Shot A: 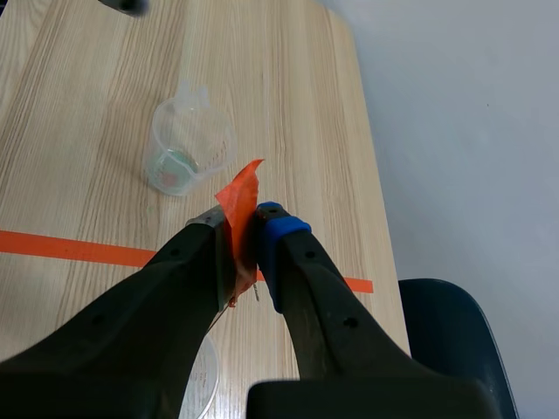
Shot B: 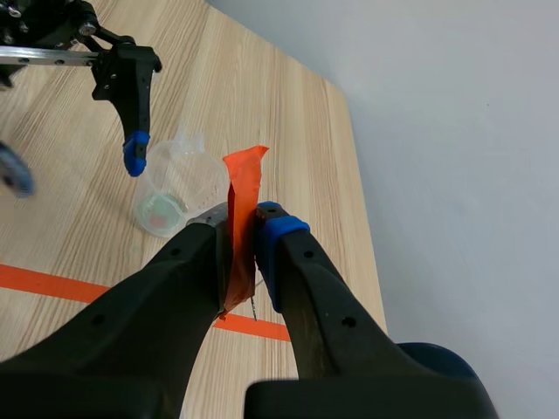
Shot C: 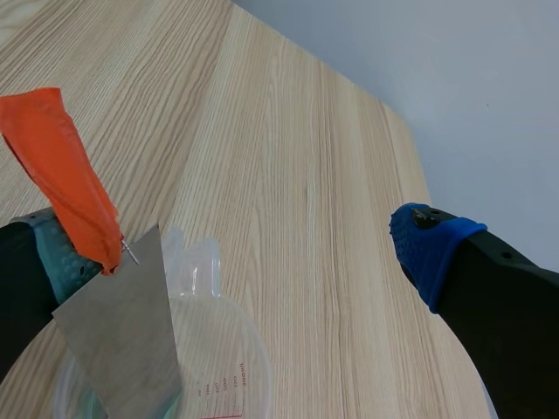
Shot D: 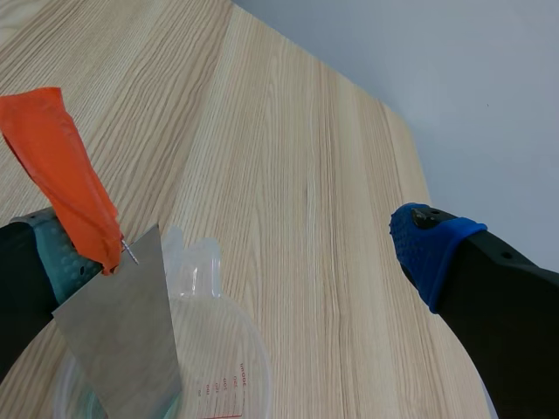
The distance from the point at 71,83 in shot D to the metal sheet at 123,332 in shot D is 10.4 inches.
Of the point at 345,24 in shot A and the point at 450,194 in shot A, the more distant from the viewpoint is the point at 450,194 in shot A.
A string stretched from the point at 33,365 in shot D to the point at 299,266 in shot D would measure 8.5 inches.
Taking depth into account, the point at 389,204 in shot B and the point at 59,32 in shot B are 35.7 inches apart.
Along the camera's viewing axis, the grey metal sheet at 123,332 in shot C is 4.7 inches out.
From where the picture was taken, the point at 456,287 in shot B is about 40.6 inches away.
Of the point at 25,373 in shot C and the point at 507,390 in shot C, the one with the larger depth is the point at 25,373 in shot C.
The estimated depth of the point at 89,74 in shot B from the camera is 18.2 inches.
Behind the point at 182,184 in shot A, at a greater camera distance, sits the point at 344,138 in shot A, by 10.3 inches.
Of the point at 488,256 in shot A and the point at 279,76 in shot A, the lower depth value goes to the point at 279,76 in shot A.
